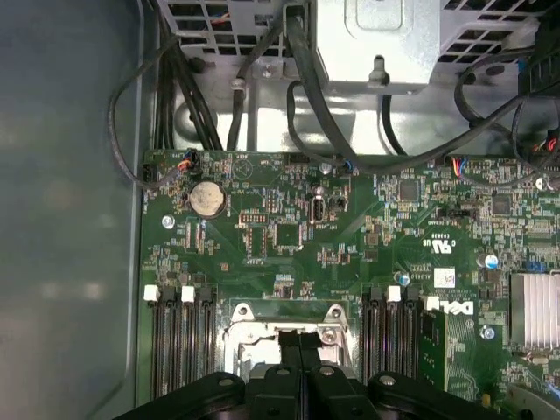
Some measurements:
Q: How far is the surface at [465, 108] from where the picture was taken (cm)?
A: 20.6 centimetres
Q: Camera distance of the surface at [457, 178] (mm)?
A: 217 millimetres
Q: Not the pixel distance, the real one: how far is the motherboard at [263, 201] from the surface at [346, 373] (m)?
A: 0.122 metres
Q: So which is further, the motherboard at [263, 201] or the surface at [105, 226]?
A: the motherboard at [263, 201]
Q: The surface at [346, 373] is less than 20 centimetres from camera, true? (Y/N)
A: Y
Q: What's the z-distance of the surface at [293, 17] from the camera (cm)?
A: 15.3 centimetres
